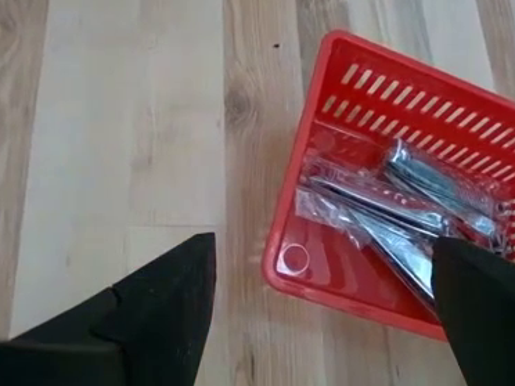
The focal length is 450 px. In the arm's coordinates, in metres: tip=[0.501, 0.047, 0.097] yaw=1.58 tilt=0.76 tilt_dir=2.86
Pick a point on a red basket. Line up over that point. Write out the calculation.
Red basket: at (384, 97)
Spot straight below the gripper: (275, 277)
Gap right in the image ≈ 0.059 m
Gap up in the image ≈ 0.089 m
Image right, in the arm's axes = (cos(yaw), sin(yaw)) = (cos(1.58), sin(1.58)) = (-0.009, 1.000)
Image up, in the arm's axes = (-sin(yaw), cos(yaw)) = (-1.000, -0.009)
Move = gap right · image right + gap up · image up = 0.059 · (-0.009, 1.000) + 0.089 · (-1.000, -0.009) = (-0.090, 0.058) m
Target = tip + move = (0.501, 0.047) + (-0.090, 0.058) = (0.411, 0.105) m
Length of the move = √((-0.090)² + 0.058²) = 0.107 m
Lined up before moving (within 0.02 m)? 0.107 ≥ 0.02, so no
